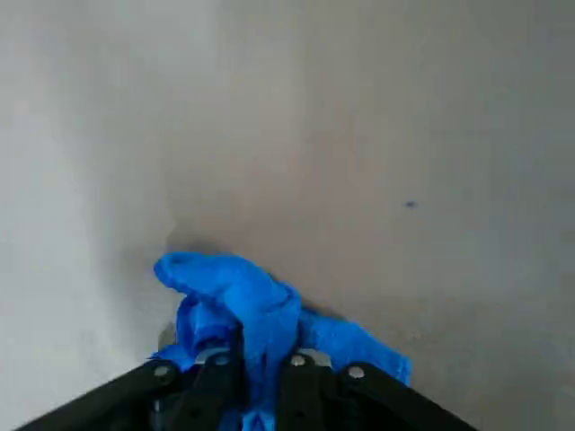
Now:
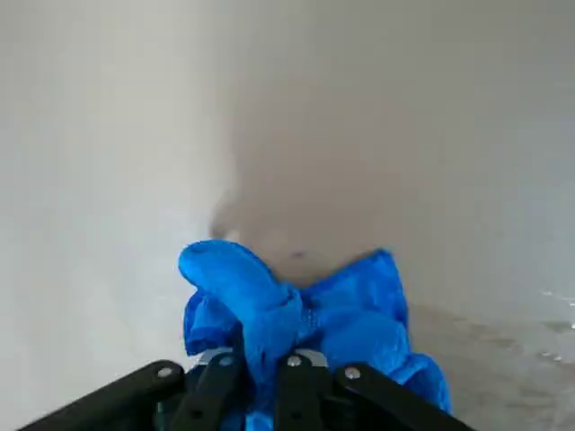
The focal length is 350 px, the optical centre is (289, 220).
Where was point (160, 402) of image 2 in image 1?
on the gripper
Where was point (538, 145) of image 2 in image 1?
out of view
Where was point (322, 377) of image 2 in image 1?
on the gripper
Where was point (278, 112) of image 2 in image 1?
[353, 38]
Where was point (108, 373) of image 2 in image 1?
hidden
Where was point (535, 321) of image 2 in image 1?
out of view
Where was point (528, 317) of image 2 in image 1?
out of view
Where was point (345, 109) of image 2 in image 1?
[433, 27]
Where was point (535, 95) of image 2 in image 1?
out of view
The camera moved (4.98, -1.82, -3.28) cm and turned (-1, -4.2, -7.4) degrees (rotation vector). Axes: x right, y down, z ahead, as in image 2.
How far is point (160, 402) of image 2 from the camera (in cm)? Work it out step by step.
In image 1: it moves with the camera, so can't triangulate
Depth ~ 9.8 cm
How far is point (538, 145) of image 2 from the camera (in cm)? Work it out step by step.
In image 1: out of view, so can't triangulate
Depth ~ 15.9 cm
